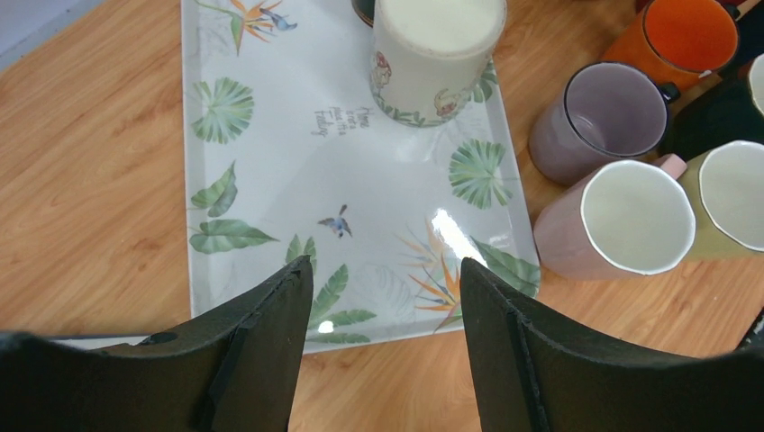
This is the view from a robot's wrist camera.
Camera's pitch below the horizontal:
76 deg
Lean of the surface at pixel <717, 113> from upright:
8 deg
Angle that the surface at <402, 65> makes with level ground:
85 deg
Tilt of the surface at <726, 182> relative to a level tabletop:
11 deg
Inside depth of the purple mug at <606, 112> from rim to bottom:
74 millimetres
